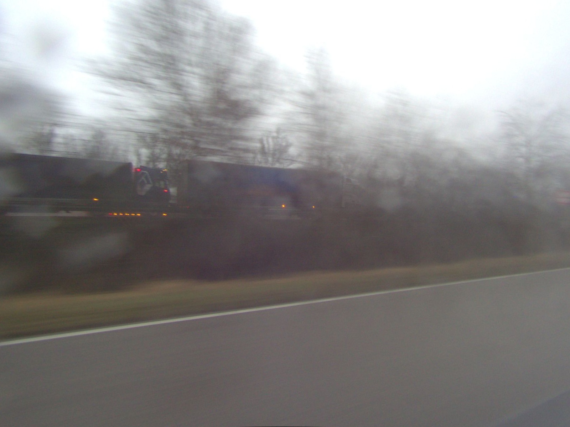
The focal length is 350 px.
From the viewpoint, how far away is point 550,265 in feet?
35.8

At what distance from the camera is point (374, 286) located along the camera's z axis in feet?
24.1

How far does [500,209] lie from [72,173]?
64.4 ft

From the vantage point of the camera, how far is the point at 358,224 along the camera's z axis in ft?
42.4

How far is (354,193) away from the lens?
12.7 metres

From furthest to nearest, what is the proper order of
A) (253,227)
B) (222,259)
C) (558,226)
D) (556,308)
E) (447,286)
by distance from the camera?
1. (558,226)
2. (222,259)
3. (253,227)
4. (447,286)
5. (556,308)

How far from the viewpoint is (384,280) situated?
812 cm

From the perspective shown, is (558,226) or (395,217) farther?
(558,226)

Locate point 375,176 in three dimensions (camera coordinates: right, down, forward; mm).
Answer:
(4227, -1668, 16496)

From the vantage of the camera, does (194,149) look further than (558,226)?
No

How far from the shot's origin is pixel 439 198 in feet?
51.9

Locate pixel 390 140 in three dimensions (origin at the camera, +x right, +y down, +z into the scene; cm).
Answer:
(428, -287, 1436)

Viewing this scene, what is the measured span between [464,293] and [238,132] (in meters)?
7.77

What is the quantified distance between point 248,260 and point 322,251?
8.75 ft

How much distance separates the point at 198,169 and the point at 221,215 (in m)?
1.64

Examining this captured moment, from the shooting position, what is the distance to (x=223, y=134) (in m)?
10.6

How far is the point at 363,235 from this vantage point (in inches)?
505

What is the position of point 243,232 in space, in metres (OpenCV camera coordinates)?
(-1.25, 0.53, 10.38)

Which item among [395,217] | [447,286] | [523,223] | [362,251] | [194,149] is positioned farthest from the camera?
[523,223]

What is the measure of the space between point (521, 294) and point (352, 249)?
5.84 metres

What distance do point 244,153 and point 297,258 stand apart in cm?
386

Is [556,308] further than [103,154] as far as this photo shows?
No

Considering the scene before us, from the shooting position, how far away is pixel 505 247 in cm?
1743
